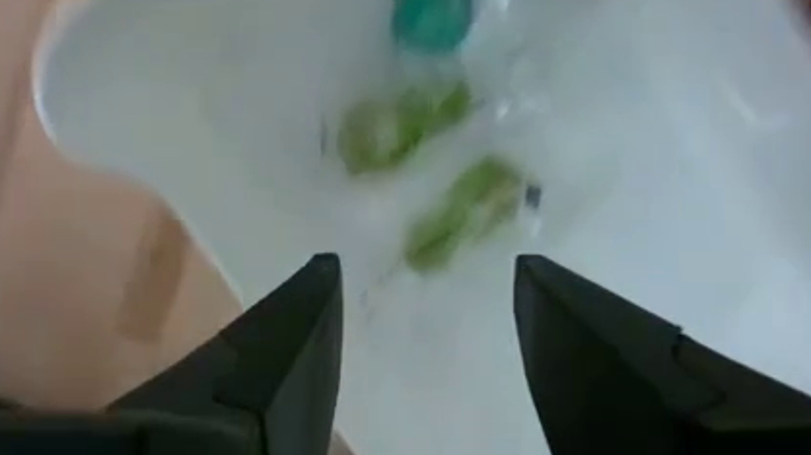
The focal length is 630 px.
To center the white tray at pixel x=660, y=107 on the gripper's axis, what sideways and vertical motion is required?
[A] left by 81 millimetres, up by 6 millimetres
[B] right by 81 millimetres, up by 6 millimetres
B
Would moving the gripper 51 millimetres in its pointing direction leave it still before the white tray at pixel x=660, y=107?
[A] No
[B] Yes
B
